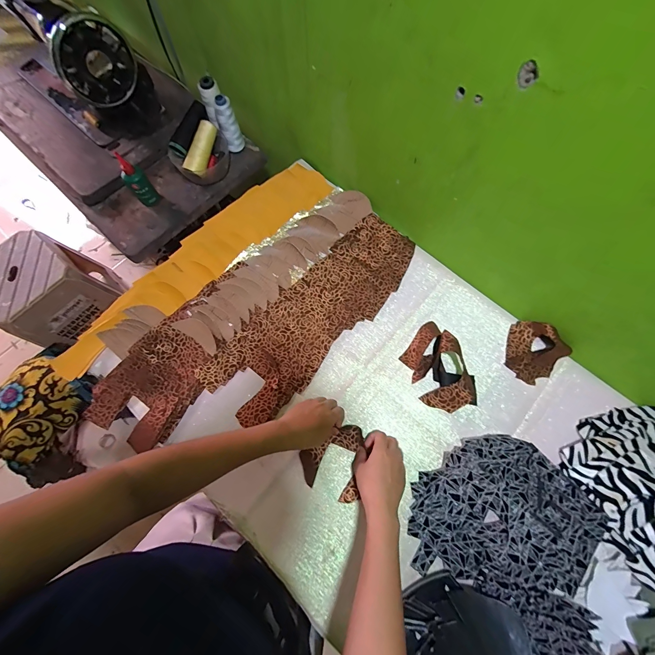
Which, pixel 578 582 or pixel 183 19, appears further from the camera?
pixel 183 19

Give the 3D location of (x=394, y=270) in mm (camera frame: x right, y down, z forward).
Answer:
(136, -115, 626)

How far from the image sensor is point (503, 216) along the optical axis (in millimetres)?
461

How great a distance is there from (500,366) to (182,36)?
40.52 inches

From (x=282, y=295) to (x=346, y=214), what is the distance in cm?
22.8

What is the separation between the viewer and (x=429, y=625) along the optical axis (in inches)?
16.59

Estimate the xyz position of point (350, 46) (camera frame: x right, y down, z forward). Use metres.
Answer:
(0.032, -0.396, 0.437)

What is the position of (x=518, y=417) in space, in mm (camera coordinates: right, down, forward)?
(337, 158, 546)

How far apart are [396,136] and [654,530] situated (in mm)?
712

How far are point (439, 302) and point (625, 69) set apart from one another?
37.8cm

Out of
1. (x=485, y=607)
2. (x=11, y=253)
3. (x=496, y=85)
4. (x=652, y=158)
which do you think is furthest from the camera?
(x=11, y=253)

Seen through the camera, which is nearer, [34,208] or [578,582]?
[578,582]

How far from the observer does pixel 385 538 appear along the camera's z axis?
0.385m

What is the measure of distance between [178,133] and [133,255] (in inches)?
10.79

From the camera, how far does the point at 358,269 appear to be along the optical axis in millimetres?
626

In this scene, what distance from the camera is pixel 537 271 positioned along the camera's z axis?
1.565 feet

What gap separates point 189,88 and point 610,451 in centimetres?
124.0

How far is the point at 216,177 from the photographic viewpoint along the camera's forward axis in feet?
2.298

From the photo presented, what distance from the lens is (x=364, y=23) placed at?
15.64 inches

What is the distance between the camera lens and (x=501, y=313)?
594mm

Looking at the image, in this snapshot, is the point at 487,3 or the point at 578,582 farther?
the point at 578,582

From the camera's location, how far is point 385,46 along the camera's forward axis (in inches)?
15.92

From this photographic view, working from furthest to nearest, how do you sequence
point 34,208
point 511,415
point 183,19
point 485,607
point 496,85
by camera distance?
point 34,208 → point 183,19 → point 511,415 → point 485,607 → point 496,85
